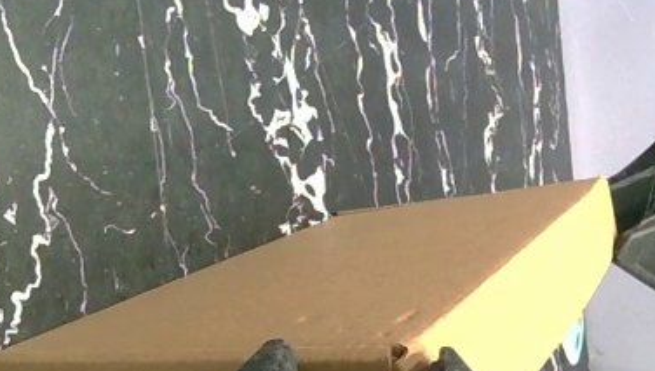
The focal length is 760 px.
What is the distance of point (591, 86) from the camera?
0.799 m

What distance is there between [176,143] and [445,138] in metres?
0.254

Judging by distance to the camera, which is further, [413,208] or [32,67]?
[413,208]

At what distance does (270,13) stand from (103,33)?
10.1 centimetres

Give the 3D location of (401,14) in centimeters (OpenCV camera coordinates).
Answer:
(4.5, -10.1, 46.0)

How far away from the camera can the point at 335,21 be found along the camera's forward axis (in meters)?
0.394

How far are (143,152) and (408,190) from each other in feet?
0.682

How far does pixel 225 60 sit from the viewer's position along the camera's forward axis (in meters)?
0.314

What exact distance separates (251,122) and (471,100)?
259 mm

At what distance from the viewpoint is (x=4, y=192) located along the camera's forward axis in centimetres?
22.2

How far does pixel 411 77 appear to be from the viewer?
1.526 ft

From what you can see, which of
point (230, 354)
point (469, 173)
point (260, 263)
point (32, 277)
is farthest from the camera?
point (469, 173)

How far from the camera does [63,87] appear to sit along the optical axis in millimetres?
244

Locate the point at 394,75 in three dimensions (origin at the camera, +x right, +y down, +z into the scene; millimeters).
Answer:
(39, -62, 443)

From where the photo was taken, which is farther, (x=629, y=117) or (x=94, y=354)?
(x=629, y=117)

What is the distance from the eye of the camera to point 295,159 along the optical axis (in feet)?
1.146

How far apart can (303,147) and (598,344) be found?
0.574 m

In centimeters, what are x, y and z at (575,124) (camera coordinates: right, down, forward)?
(26.7, -6.5, 80.5)

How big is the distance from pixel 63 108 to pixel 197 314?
0.086 m

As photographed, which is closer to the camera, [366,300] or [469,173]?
[366,300]

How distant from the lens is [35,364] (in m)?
0.188

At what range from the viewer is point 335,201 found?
0.376 metres

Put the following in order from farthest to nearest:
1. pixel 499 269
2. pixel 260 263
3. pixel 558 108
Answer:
pixel 558 108 → pixel 260 263 → pixel 499 269
